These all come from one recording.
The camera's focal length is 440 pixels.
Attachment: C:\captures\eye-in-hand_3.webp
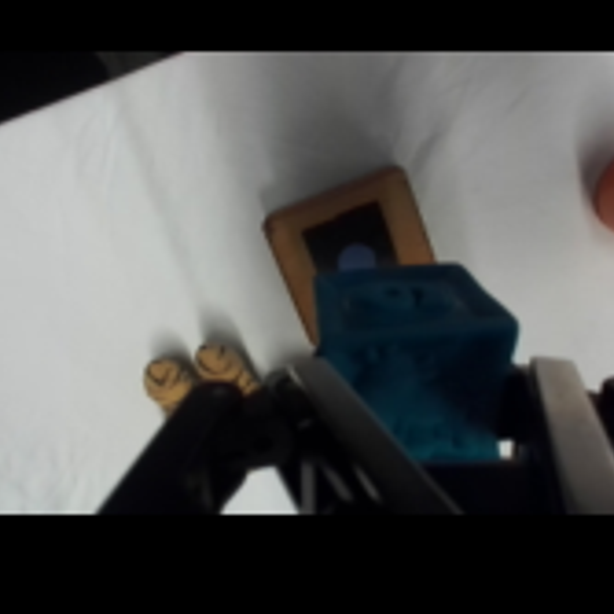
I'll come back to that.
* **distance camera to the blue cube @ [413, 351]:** 12 centimeters
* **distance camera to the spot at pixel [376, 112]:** 27 centimeters
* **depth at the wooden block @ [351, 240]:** 25 centimeters
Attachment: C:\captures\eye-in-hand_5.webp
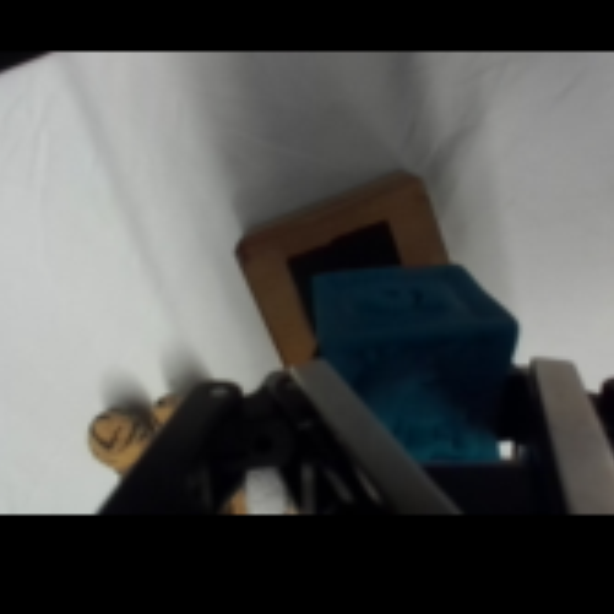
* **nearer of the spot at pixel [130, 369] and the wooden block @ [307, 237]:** the wooden block @ [307, 237]
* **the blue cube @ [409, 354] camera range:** 12 centimeters
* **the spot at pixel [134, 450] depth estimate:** 24 centimeters
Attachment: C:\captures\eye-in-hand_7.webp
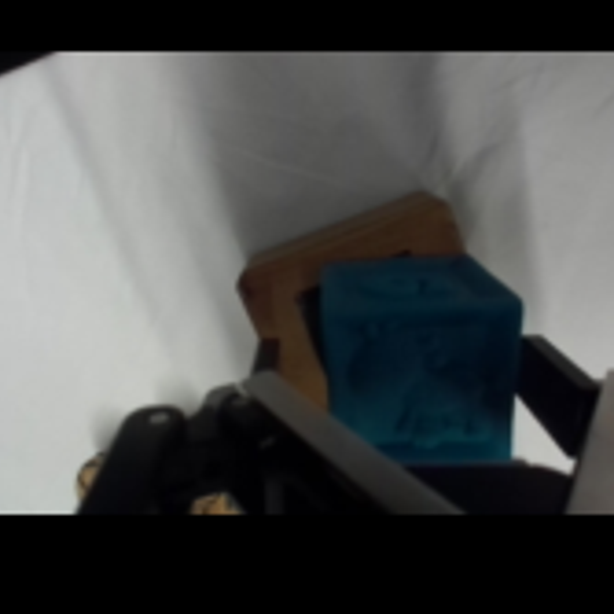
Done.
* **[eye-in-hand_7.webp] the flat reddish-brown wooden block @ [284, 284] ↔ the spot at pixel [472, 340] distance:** 7 centimeters
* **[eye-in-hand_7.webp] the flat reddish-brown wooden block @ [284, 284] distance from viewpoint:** 17 centimeters
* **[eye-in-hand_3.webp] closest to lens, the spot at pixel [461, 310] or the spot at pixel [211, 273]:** the spot at pixel [461, 310]
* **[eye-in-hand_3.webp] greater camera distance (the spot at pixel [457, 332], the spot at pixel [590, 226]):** the spot at pixel [590, 226]
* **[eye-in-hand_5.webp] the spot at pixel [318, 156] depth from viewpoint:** 21 centimeters
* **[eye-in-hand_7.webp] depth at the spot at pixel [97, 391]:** 23 centimeters
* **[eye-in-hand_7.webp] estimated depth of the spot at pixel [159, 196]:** 20 centimeters
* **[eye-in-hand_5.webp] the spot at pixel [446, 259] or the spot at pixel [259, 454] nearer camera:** the spot at pixel [259, 454]
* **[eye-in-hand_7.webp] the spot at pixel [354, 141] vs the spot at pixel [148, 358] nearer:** the spot at pixel [354, 141]
